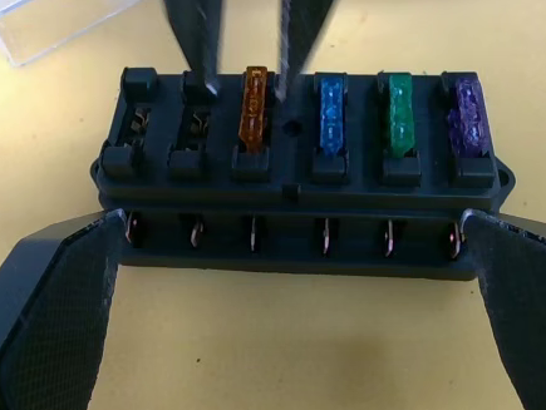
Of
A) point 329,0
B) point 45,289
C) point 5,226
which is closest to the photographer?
point 45,289

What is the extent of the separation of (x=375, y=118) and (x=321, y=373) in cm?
6.2

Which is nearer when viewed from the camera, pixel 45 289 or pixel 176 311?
pixel 45 289

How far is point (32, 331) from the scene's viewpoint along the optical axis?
0.204 ft

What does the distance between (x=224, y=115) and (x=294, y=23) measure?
31 millimetres

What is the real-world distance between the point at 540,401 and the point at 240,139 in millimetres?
80

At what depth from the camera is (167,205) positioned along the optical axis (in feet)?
0.393

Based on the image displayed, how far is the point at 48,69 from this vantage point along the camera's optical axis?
0.169m

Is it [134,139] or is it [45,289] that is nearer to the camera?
[45,289]

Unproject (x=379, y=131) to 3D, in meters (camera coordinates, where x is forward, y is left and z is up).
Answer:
(0.120, -0.026, 0.018)

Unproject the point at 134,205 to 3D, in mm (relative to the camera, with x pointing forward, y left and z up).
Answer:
(120, 34, 0)

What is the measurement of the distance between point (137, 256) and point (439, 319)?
7.8cm

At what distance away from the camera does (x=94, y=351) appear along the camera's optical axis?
0.083 metres

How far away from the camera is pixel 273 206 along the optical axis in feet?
0.399

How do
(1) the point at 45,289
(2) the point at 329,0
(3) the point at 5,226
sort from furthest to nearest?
(3) the point at 5,226 > (2) the point at 329,0 > (1) the point at 45,289

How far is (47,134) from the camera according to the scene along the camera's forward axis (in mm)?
156

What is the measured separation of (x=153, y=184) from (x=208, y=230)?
21 millimetres

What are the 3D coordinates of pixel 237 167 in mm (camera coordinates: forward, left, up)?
(116, 8, 9)

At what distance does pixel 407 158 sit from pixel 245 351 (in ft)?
0.196

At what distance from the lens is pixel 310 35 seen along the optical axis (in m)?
0.109

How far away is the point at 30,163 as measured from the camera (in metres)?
0.151

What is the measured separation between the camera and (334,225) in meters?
0.125
